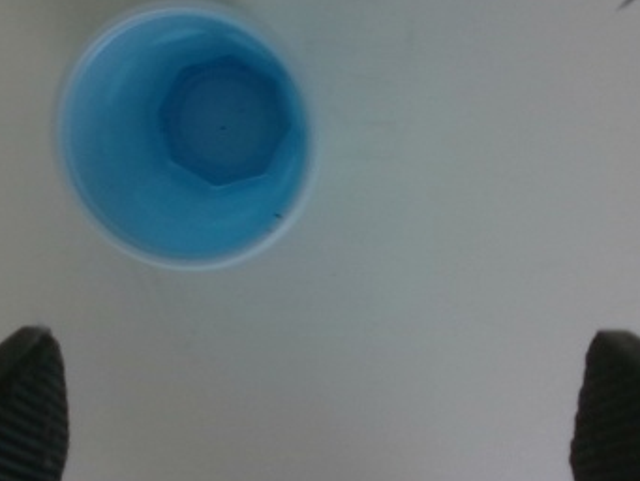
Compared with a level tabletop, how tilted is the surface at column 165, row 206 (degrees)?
85°

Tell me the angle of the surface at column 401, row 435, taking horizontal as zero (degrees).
0°

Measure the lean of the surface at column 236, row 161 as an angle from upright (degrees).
87°

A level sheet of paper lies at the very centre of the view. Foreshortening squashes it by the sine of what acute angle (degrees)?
80°

